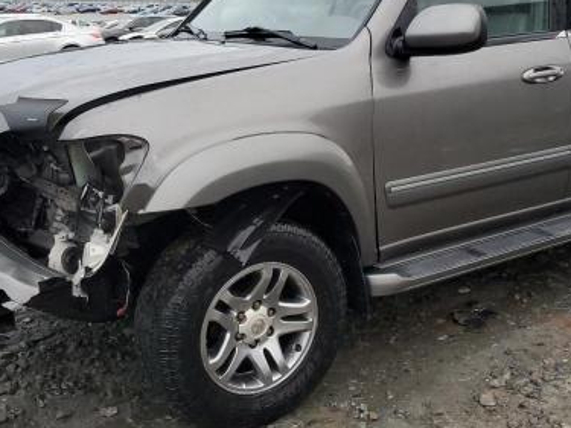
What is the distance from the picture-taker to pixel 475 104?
3.03 metres

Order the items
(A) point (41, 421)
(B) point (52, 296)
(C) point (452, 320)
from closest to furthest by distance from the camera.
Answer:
1. (B) point (52, 296)
2. (A) point (41, 421)
3. (C) point (452, 320)

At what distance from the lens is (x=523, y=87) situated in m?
3.16

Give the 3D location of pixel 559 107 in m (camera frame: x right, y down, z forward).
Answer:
(1.26, -0.49, 3.31)

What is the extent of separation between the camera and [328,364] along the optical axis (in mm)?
2970

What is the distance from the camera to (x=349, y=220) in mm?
2881

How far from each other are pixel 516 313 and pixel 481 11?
5.43ft

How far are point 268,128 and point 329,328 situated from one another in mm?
842

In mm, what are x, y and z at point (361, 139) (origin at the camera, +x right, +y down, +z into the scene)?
(291, -284, 2793)

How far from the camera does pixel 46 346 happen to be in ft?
11.7

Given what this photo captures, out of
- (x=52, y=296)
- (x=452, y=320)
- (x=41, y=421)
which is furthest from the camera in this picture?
(x=452, y=320)

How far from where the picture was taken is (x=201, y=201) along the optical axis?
2.41 m

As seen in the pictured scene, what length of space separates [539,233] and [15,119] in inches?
91.7

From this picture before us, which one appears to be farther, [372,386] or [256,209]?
[372,386]

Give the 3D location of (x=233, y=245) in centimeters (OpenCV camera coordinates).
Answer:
(-18, 11, 257)

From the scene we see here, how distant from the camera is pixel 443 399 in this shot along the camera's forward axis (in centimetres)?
300

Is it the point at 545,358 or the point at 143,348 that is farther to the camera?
the point at 545,358

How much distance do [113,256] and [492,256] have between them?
5.34 ft

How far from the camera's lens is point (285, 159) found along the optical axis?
8.42 ft

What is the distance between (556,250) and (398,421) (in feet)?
7.14

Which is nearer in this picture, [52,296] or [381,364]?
[52,296]

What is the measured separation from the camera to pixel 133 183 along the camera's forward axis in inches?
93.3

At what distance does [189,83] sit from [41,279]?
81cm
